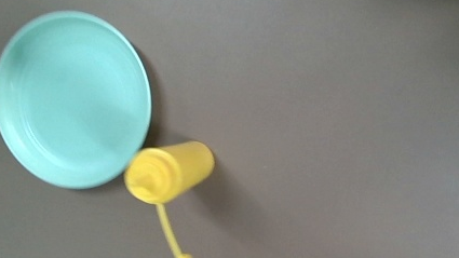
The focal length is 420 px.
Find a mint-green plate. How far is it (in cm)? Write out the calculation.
Position in the image: (71, 90)
Opposite edges: (72, 12), (72, 187)
Size in pixels = 187 - 12 = 175 px
Physical size ≈ 20.0 cm
Depth = focal length × physical size / size in pixels = 420 × 20.0 / 175 = 48.0 cm
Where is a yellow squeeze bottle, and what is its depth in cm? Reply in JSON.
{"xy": [161, 173], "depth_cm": 34.4}
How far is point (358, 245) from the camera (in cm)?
47.2
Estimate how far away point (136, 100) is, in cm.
48.1
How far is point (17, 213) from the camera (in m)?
0.54
